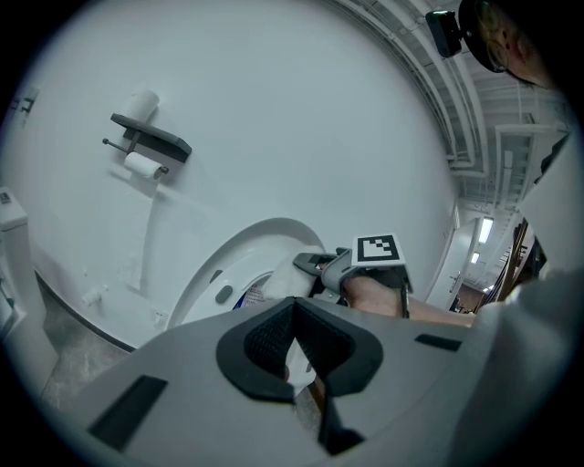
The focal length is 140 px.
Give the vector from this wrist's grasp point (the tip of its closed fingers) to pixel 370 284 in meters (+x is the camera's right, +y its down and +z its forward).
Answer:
(0.096, 0.016, 0.053)

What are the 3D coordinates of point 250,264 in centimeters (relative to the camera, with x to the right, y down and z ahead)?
(-8.4, 6.2, 26.2)

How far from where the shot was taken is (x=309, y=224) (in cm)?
50.7

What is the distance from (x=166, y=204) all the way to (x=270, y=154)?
361 millimetres

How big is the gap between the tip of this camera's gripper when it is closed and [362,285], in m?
0.103

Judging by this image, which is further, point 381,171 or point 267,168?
point 381,171

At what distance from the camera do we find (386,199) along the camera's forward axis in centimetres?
64.5

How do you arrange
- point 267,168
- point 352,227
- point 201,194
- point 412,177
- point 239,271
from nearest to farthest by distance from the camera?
point 239,271 → point 201,194 → point 267,168 → point 352,227 → point 412,177

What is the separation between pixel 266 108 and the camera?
36.0 cm

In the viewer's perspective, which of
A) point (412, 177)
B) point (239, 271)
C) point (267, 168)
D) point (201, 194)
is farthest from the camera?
point (412, 177)

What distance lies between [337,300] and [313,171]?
0.433 m

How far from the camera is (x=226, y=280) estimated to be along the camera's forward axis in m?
0.231

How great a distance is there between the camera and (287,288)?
0.232m

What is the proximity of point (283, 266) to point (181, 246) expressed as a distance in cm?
35.0

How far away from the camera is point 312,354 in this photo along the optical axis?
0.078 m

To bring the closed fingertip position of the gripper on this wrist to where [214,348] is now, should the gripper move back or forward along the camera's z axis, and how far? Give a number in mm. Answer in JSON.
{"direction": "back", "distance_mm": 68}

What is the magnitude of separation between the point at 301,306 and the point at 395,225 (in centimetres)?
89.2

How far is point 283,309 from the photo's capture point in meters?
0.089

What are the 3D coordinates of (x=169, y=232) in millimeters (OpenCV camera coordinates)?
(-385, -2, 343)

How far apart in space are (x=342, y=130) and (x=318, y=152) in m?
0.171

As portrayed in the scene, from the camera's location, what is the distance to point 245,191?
0.404 metres

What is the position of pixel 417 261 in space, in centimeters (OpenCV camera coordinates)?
(115.3, 26.7, 100.6)

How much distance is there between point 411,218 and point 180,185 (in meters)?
1.275

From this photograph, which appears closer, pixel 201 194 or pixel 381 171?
pixel 201 194

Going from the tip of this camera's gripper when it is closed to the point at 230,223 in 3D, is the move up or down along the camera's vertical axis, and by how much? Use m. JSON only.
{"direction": "up", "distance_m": 0.083}

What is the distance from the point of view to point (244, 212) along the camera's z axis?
414mm

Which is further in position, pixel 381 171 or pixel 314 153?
pixel 381 171
